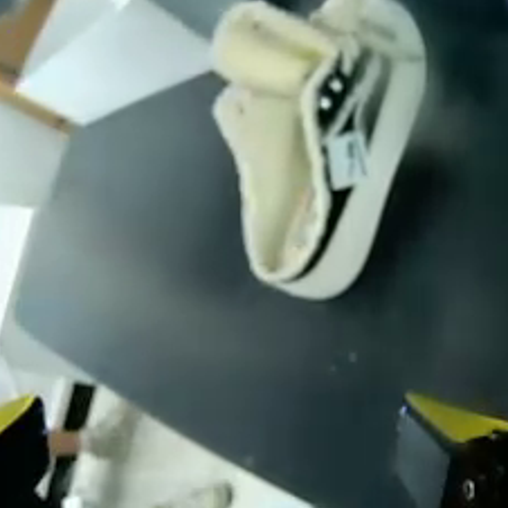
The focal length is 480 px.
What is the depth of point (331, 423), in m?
0.304
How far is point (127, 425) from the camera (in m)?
1.578
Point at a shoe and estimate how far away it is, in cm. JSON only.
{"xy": [315, 115], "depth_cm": 28.2}
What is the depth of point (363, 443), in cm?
28.2
